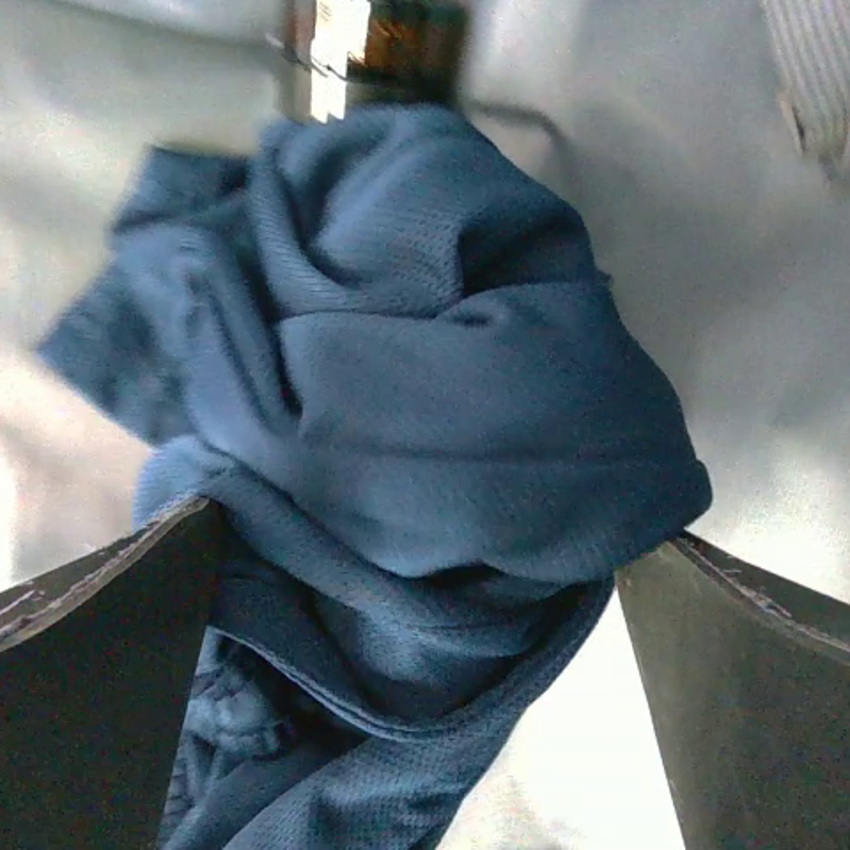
[request] Work out how far the gripper fingertips are from the bunched navy garment @ (432, 353).
[reply] 4.9 cm from the fingertips.
